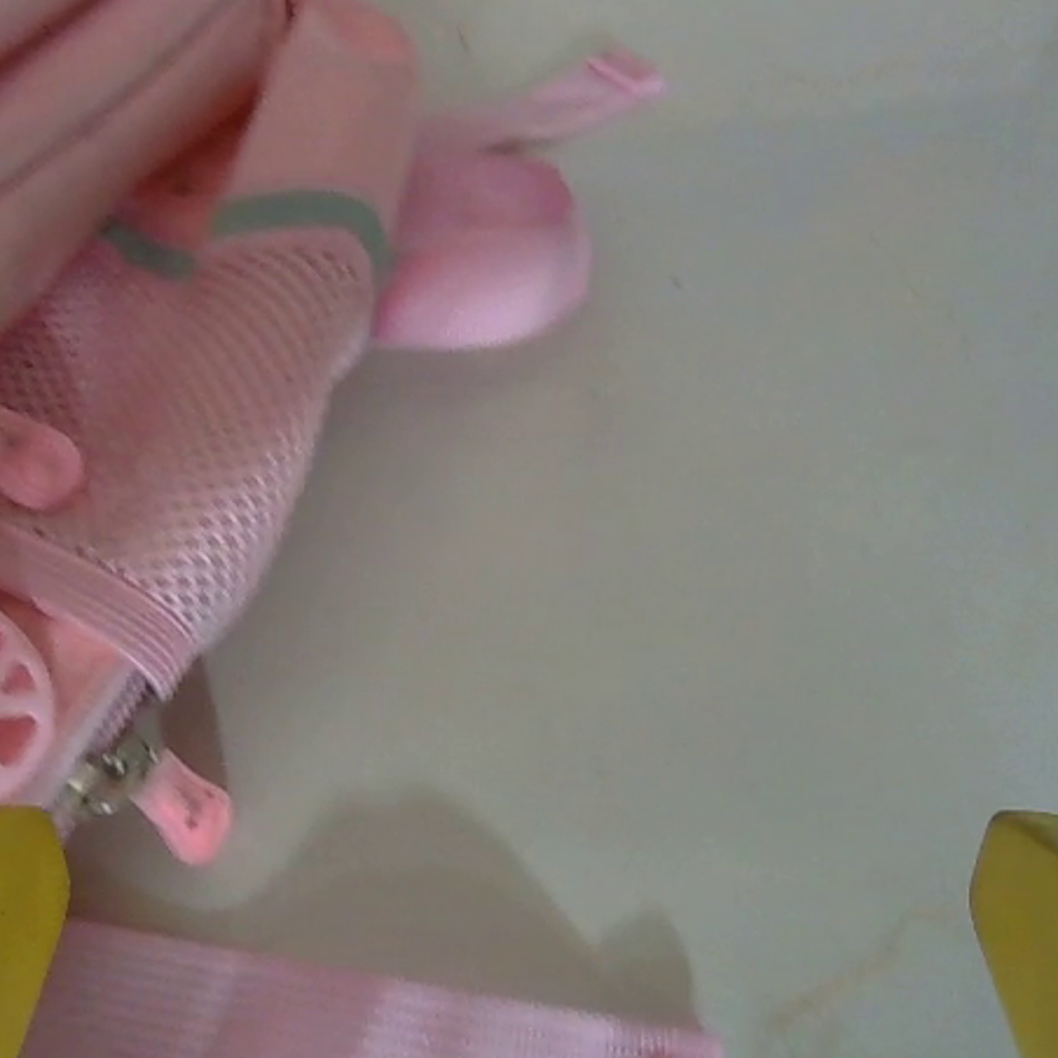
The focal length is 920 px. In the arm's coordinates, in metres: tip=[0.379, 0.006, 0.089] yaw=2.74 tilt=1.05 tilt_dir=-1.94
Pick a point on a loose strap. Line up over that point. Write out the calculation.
Loose strap: pixel (373, 1031)
Where the gripper would land: (544, 969)
Error right in the picture ≈ -0.028 m
Error up in the picture ≈ -0.010 m
Picture right, in the arm's axes = (cos(yaw), sin(yaw)) = (cos(2.74), sin(2.74)) = (-0.920, 0.391)
Picture up, in the arm's axes = (-sin(yaw), cos(yaw)) = (-0.391, -0.920)
Move = error right * picture right + error up * picture up = -0.028 * (-0.920, 0.391) + (-0.010) * (-0.391, -0.920) = (0.030, -0.002) m
Target = tip + move = (0.379, 0.006) + (0.030, -0.002) = (0.409, 0.004) m
Distance to move = sqrt(0.030^2 + (-0.002)^2) = 0.030 m
Already lined up (within 0.02 m)? 0.030 >= 0.02, so no
